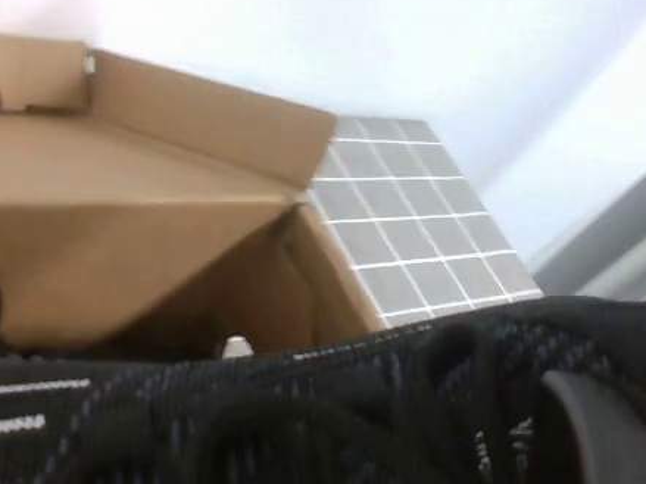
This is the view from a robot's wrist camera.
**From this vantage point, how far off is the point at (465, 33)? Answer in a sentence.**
The camera is 26.5 in from the point at (465, 33).

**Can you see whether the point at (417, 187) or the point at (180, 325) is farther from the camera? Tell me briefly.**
the point at (417, 187)

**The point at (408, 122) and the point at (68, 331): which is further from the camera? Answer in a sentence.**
The more distant is the point at (408, 122).

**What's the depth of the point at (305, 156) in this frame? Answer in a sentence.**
That's 14.8 in.

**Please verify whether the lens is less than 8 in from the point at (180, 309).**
no

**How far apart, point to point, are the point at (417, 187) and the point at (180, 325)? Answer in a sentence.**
The distance is about 12.2 in.

